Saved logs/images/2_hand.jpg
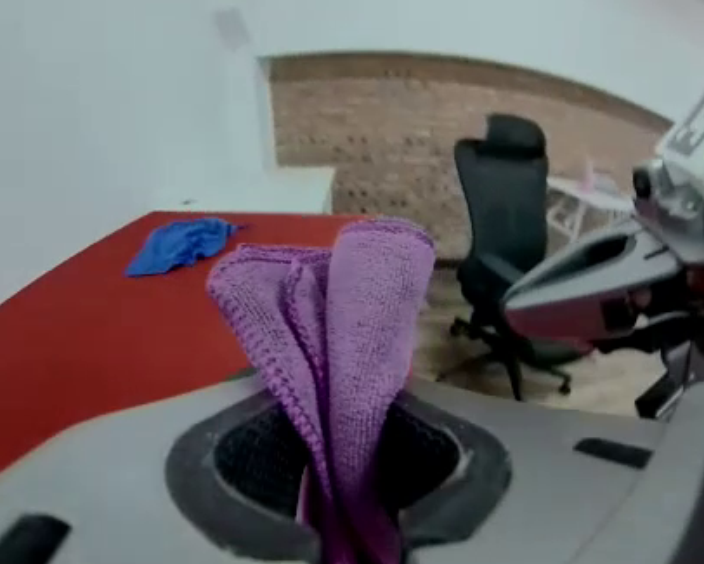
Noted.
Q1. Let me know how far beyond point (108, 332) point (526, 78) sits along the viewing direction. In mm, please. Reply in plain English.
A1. 935 millimeters, approximately.

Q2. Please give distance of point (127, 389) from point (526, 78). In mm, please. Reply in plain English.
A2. Somewhere around 2245 millimeters.

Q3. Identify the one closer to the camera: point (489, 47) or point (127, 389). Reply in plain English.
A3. Pretty sure it's point (127, 389).

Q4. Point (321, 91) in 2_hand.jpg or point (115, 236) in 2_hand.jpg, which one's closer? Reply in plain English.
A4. Going with point (115, 236) in 2_hand.jpg.

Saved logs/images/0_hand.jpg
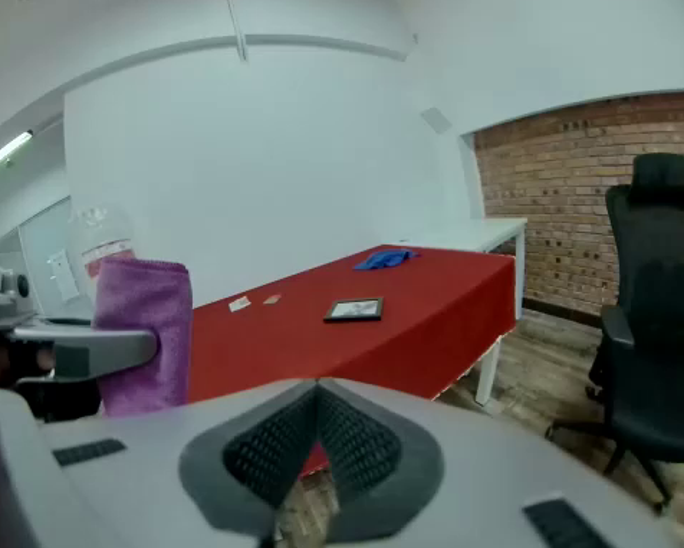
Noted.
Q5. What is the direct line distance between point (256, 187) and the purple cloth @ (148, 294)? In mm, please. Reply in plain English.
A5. Roughly 1024 millimeters.

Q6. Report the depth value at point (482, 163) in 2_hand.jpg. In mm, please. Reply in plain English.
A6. Close to 959 millimeters.

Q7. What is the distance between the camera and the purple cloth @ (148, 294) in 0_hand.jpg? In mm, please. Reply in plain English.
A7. Maybe 121 millimeters.

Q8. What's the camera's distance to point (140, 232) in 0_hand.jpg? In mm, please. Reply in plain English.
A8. Point (140, 232) in 0_hand.jpg sits about 756 millimeters away.

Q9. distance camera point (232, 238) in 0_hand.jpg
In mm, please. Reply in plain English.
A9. Depth: 976 millimeters.

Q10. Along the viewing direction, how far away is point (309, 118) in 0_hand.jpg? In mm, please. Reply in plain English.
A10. Estimated at 1059 millimeters.

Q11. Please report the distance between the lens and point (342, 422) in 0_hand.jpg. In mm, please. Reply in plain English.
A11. 83 millimeters.

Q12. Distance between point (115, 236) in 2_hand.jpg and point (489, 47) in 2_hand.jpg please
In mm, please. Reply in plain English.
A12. 1994 millimeters or so.

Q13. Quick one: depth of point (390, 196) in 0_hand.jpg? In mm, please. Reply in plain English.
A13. About 1379 millimeters from the camera.

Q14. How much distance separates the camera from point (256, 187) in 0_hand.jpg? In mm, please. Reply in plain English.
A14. It's 993 millimeters away.

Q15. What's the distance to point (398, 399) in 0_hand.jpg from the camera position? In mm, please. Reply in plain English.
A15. Roughly 86 millimeters.

